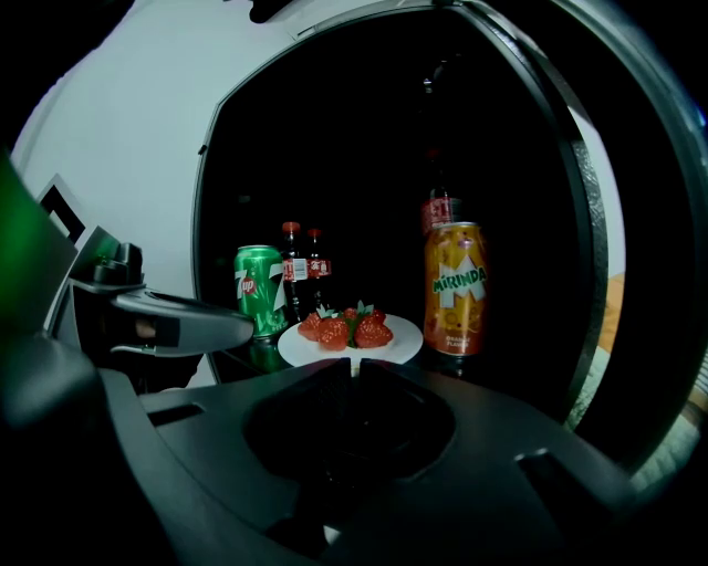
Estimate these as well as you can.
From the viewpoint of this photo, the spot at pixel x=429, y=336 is 5.4 inches away.
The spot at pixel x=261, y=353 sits 6.4 inches from the camera.
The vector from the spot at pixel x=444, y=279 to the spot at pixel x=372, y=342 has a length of 3.2 inches.
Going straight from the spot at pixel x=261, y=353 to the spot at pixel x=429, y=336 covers 6.9 inches.
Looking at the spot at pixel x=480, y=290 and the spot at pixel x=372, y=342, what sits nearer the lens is the spot at pixel x=480, y=290.
